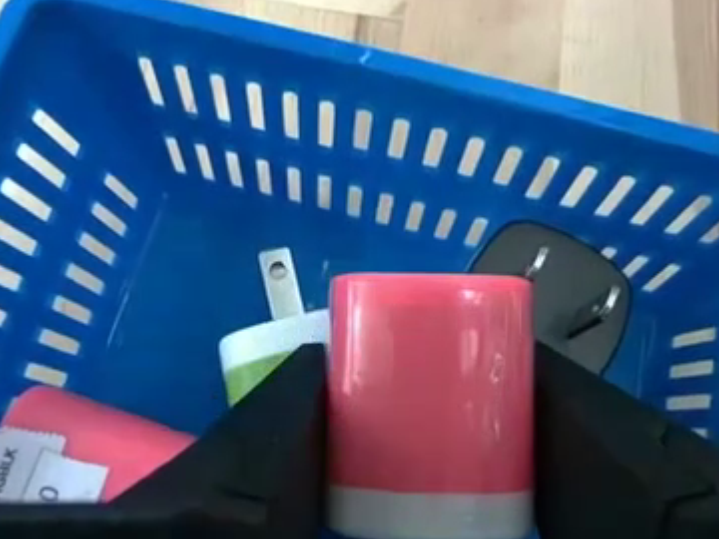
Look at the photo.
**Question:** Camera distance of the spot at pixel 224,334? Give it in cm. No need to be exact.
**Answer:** 15 centimetres

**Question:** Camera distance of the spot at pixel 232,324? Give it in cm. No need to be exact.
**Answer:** 15 centimetres

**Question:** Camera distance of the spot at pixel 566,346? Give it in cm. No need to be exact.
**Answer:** 11 centimetres

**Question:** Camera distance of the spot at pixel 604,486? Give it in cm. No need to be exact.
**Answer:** 7 centimetres

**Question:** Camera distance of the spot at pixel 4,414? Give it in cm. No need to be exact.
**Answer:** 12 centimetres

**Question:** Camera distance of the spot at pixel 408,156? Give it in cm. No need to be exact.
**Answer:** 13 centimetres

